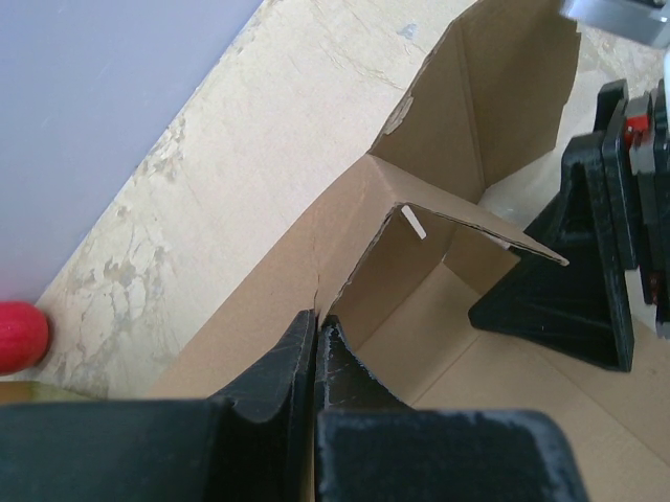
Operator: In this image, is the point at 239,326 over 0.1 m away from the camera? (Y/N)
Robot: Y
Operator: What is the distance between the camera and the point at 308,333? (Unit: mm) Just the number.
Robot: 119
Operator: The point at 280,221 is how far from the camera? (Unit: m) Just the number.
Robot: 0.38
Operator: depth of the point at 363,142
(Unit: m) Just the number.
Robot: 0.37
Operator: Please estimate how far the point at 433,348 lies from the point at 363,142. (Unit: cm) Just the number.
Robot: 19
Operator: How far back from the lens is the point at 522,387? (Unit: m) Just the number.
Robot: 0.28
